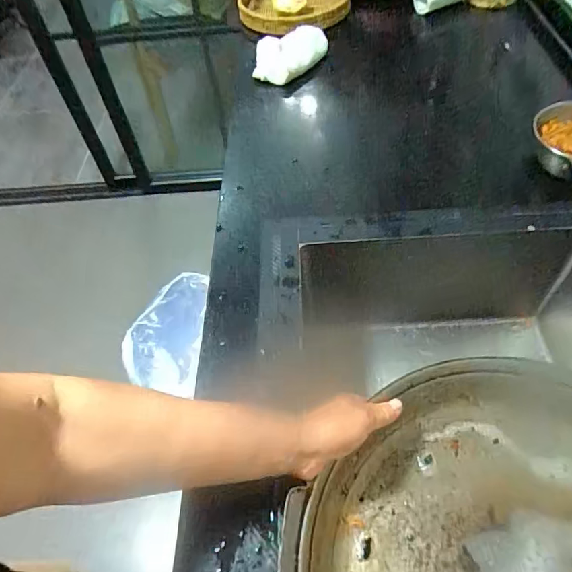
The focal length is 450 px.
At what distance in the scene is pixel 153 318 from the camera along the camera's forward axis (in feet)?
1.98

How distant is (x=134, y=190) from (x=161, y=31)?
1.895 feet

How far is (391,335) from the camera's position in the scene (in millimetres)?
665

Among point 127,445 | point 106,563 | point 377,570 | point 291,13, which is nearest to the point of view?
point 127,445

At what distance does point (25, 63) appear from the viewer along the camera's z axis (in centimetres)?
231.0

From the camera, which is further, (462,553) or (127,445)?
(462,553)

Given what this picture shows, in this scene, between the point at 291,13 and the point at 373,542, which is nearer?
the point at 373,542

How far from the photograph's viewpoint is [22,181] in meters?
2.17

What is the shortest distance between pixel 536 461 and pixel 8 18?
281.8cm

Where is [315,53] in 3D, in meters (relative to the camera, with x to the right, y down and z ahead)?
(0.057, -0.449, 0.876)

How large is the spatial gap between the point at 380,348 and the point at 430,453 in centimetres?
24.8

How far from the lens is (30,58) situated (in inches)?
88.24

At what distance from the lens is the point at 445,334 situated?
2.197 ft

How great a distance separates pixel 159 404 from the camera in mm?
330

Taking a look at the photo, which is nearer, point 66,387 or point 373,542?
point 66,387

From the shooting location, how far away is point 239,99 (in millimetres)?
1643

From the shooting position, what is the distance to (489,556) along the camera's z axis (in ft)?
1.26

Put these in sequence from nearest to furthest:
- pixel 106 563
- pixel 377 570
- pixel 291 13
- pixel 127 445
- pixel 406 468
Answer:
1. pixel 127 445
2. pixel 377 570
3. pixel 406 468
4. pixel 291 13
5. pixel 106 563

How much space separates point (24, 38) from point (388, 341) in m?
2.45

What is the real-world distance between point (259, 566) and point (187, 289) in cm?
36.7

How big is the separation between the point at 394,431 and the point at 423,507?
0.07 m

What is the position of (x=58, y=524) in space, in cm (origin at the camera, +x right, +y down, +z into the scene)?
(-50.1, 52.4, 99.8)

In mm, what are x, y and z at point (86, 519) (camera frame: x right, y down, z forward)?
(-445, 521, 1013)
